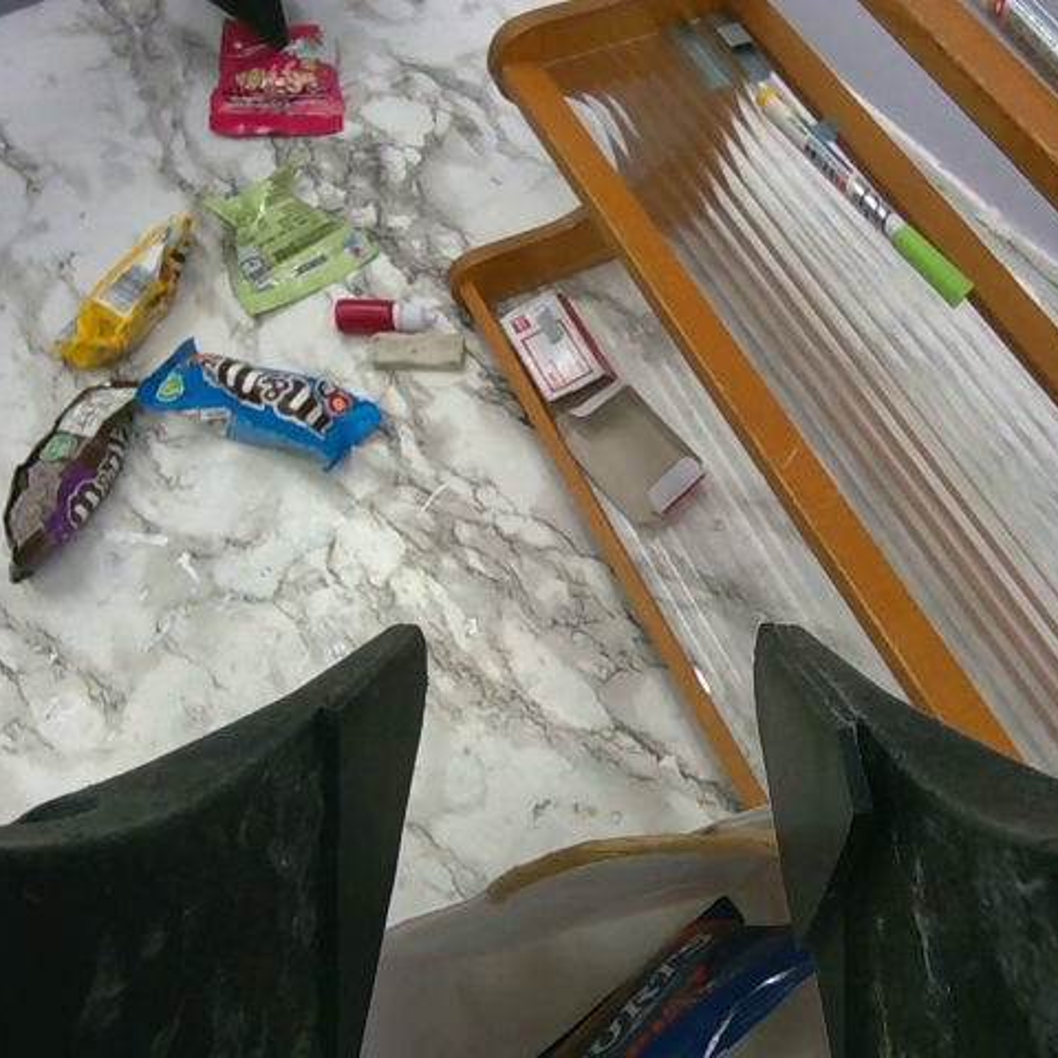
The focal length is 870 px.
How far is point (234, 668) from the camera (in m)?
0.436
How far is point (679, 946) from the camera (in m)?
0.355
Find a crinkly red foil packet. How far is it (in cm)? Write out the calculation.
Position in the image: (270, 93)
Endpoints: (219, 78), (338, 78)
Apparent size = 338 - 219 = 119 px
Real size ≈ 8.1 cm
Depth = focal length * real size / apparent size = 870 * 8.1 / 119 = 59.2 cm
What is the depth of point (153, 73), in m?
0.618
